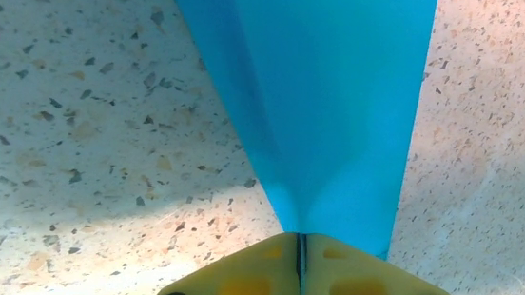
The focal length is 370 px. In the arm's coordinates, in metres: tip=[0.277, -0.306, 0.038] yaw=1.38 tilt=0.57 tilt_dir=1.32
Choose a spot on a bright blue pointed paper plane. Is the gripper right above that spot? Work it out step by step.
Bright blue pointed paper plane: at (315, 59)
Spot straight below the gripper: (254, 192)
Gap right in the picture ≈ 0.016 m
Gap up in the picture ≈ 0.042 m
Picture right, in the arm's axes = (cos(yaw), sin(yaw)) = (cos(1.38), sin(1.38)) = (0.190, 0.982)
Picture up, in the arm's axes = (-sin(yaw), cos(yaw)) = (-0.982, 0.190)
Move = gap right · picture right + gap up · picture up = 0.016 · (0.190, 0.982) + 0.042 · (-0.982, 0.190) = (-0.038, 0.024) m
New position = tip + move = (0.277, -0.306) + (-0.038, 0.024) = (0.239, -0.282) m
Length of the move = √((-0.038)² + 0.024²) = 0.045 m
Lined up (within 0.02 m)? 0.045 ≥ 0.02, so no
